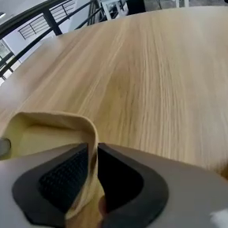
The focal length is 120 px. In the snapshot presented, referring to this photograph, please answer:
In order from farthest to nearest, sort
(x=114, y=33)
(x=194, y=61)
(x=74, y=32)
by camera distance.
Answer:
1. (x=74, y=32)
2. (x=114, y=33)
3. (x=194, y=61)

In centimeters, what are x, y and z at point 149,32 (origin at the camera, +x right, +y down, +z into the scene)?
(11.1, -22.5, 28.7)

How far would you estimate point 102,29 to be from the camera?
397mm

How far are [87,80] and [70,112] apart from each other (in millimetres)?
82

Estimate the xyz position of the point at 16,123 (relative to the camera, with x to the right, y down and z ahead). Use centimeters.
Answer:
(-13.7, 2.1, 13.8)

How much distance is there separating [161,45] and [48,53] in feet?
1.50

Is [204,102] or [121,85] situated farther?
[121,85]

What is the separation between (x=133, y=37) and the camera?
29.3 cm

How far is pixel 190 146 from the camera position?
0.14 metres

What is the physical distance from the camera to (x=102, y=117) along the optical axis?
189 millimetres

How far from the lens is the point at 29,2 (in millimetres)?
2878

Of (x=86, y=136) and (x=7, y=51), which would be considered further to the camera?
(x=7, y=51)

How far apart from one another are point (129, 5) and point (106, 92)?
8.599 feet

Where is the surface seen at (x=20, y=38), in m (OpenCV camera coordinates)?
(-5.168, -3.983, 4.357)

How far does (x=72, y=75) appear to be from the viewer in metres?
0.27

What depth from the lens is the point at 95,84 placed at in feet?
0.76

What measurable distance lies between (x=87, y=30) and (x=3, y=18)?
23.236 feet

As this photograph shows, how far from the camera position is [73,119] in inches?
5.57

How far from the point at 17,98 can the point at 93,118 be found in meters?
0.29

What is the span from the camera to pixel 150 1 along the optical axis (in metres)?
2.59

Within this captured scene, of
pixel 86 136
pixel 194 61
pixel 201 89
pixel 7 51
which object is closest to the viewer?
pixel 86 136

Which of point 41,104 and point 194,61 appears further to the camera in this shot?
point 41,104

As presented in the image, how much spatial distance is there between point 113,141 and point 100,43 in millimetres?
314
